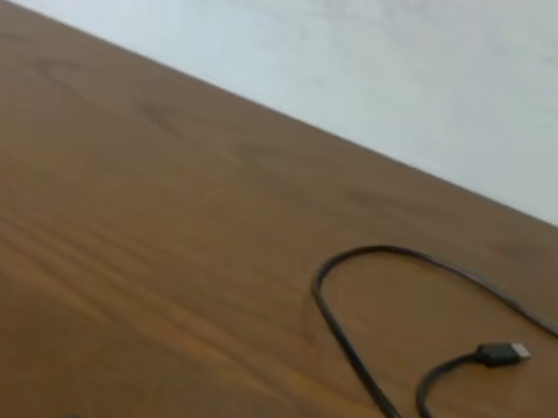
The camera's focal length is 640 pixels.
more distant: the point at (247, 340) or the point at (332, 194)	point at (332, 194)
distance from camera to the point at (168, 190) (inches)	19
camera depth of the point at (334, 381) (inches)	13
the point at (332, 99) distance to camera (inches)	25
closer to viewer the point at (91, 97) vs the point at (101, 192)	point at (101, 192)
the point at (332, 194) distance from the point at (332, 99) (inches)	5
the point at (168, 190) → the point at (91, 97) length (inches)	6
